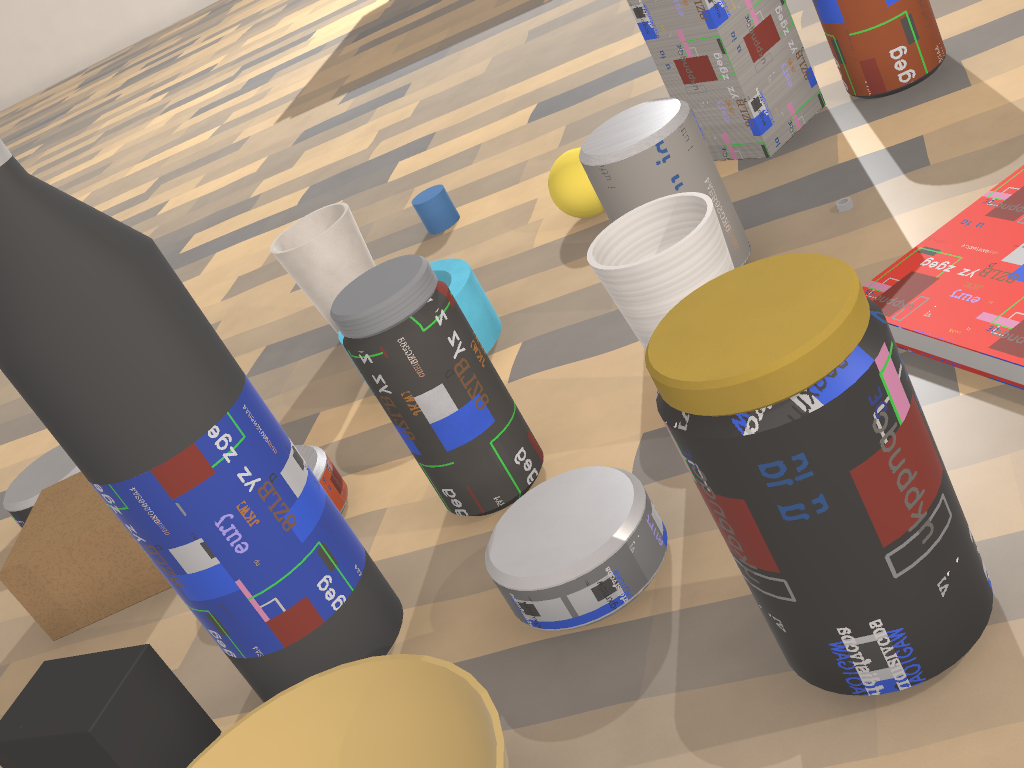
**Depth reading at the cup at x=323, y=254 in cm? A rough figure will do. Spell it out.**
ninety-seven centimetres

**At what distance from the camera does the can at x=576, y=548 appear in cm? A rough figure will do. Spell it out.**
fifty-nine centimetres

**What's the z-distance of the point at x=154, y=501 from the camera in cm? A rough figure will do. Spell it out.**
fifty-nine centimetres

